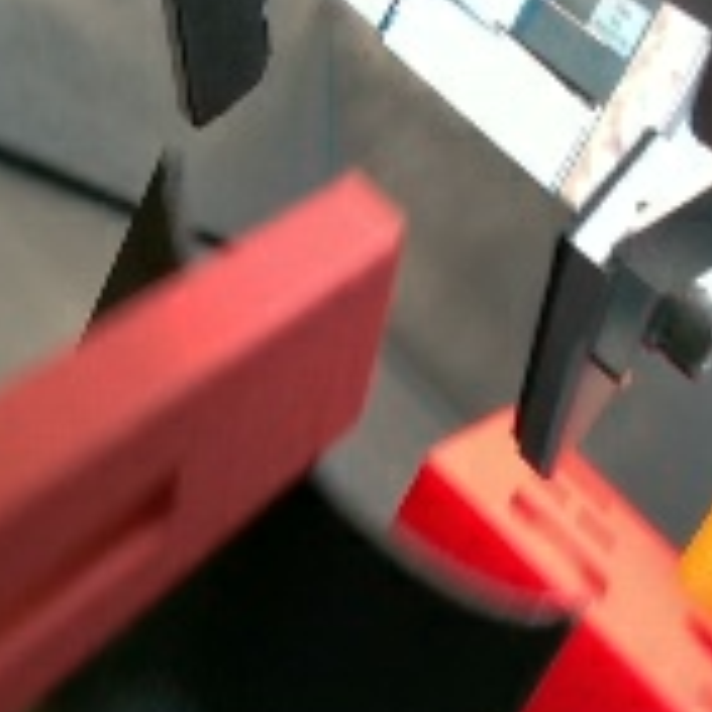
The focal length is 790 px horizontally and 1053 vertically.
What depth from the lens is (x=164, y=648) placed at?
17.5 centimetres

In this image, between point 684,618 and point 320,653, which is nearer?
point 320,653

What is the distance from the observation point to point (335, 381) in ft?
0.489

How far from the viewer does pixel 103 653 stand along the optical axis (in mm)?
163

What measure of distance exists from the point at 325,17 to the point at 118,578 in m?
0.601

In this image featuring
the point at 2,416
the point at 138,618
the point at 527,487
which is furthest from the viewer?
the point at 527,487

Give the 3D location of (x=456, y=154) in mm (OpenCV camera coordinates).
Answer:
(80, -120, 630)

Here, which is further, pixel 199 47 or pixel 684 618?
pixel 684 618

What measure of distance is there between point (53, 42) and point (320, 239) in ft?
0.985

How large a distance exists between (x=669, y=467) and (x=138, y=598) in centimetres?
47.5

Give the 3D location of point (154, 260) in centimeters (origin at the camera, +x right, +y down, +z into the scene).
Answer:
(-4.7, -1.7, 18.3)

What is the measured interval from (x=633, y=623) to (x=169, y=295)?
20.9cm

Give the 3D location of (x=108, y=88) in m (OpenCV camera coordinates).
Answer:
(-0.130, -0.106, 0.414)

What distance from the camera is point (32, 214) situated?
13.06 inches

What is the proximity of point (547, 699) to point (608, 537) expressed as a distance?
0.124 m

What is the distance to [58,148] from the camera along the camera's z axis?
0.376 m

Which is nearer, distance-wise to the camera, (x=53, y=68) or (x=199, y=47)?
(x=199, y=47)

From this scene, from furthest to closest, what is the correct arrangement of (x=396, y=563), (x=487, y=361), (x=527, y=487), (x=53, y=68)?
1. (x=487, y=361)
2. (x=53, y=68)
3. (x=527, y=487)
4. (x=396, y=563)

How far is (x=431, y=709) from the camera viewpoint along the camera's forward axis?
0.148 m

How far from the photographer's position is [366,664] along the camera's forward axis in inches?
6.05

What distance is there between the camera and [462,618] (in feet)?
0.478

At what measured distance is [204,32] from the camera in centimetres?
15.6

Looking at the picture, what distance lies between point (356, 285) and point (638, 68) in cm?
55.6
